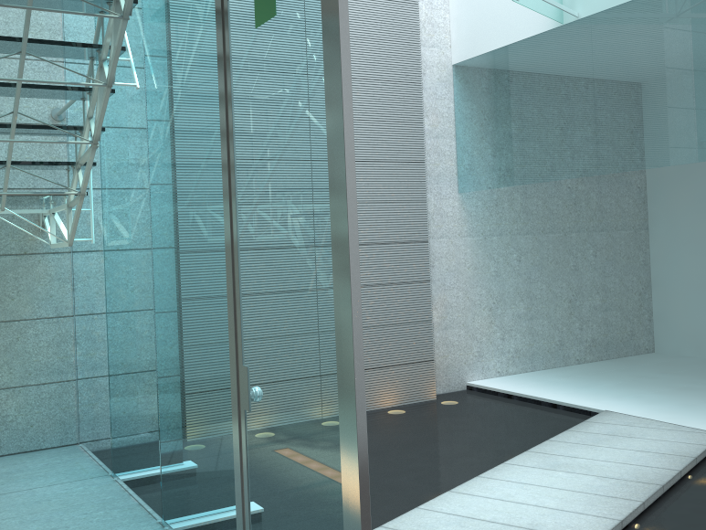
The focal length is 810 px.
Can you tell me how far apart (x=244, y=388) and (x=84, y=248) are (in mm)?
2551

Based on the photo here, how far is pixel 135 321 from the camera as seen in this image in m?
3.86

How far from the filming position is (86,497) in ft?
13.4

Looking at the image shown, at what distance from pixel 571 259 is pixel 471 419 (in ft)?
7.74

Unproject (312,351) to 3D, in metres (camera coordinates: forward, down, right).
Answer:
(2.20, 0.23, -0.11)

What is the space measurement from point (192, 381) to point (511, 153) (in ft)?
12.1

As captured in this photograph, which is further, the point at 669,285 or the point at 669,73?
the point at 669,285

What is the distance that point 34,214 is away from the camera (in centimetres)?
510

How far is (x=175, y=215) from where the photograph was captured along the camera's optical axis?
3.23m

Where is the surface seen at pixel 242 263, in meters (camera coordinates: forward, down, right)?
(2.62, -0.01, -0.35)

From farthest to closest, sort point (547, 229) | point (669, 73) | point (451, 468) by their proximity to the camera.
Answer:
point (547, 229)
point (669, 73)
point (451, 468)

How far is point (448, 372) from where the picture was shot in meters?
6.65

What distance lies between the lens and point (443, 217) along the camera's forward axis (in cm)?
663

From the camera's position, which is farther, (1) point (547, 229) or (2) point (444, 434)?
(1) point (547, 229)

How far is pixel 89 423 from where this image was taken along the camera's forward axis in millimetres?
4888

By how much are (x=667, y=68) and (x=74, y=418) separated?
14.0ft

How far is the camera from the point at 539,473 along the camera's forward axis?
4040mm

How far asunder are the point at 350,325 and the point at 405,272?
4.26 metres

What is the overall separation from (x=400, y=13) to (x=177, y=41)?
344 centimetres

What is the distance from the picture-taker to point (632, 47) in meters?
5.01

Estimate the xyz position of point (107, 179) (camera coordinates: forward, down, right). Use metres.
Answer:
(4.25, -0.45, -1.27)

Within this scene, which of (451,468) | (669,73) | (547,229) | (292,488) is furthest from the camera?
(547,229)

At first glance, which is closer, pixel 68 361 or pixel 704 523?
pixel 704 523
